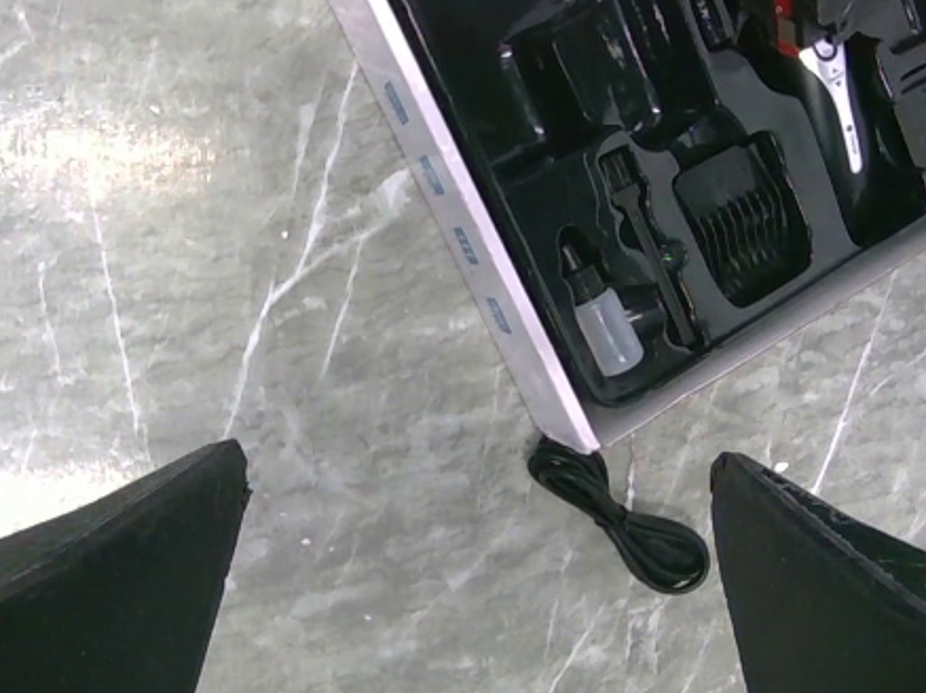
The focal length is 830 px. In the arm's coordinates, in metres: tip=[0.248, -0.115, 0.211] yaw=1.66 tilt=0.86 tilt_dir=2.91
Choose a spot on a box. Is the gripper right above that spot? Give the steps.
Box: at (459, 214)
Going straight down, the gripper lands at: (323, 370)
Offset right in the picture ≈ 0.042 m
Offset up in the picture ≈ 0.061 m
Picture right, in the arm's axes = (cos(yaw), sin(yaw)) = (cos(1.66), sin(1.66)) = (-0.089, 0.996)
Picture up, in the arm's axes = (-sin(yaw), cos(yaw)) = (-0.996, -0.089)
Move = offset right · picture right + offset up · picture up = 0.042 · (-0.089, 0.996) + 0.061 · (-0.996, -0.089) = (-0.064, 0.036) m
Goal = tip + move = (0.248, -0.115) + (-0.064, 0.036) = (0.184, -0.079) m
Distance to move = √((-0.064)² + 0.036²) = 0.073 m
Lined up (within 0.02 m)? 0.073 ≥ 0.02, so no
